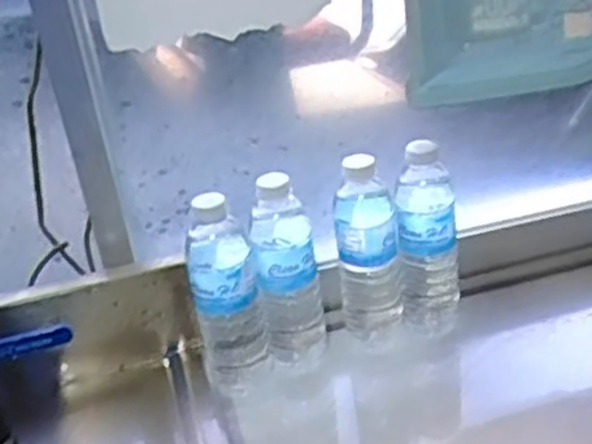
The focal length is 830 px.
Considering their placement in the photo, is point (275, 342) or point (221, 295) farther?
point (275, 342)

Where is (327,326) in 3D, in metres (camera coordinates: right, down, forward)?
(0.034, 0.110, 0.876)

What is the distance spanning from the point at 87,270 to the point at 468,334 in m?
0.395

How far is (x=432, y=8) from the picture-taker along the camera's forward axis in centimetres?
75.4

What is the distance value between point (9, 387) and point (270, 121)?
1.113 feet

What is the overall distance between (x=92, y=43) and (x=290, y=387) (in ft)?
1.243

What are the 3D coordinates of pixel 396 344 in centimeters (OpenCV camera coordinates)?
(10.4, 12.6, 85.4)

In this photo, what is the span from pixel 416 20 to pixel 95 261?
377 mm

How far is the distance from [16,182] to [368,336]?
373 mm

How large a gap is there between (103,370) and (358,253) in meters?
0.275

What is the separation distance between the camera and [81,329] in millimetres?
782

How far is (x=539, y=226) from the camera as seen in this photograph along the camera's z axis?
901 mm

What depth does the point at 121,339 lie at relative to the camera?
0.797 meters

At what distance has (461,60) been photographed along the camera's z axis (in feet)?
2.594

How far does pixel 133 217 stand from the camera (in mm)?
787

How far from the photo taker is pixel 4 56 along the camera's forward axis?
2.406ft

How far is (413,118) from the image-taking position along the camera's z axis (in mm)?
829

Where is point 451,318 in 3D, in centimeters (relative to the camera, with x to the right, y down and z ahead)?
(16.4, 10.3, 87.7)

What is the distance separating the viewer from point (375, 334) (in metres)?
0.850

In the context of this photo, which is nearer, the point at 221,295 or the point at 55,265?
the point at 221,295
